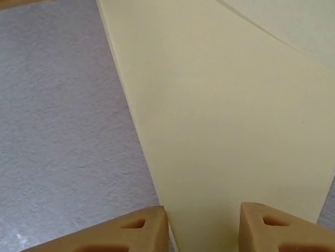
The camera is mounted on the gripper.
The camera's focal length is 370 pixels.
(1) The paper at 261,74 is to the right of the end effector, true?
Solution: Yes
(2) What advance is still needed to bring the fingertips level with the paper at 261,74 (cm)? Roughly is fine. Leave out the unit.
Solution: 4
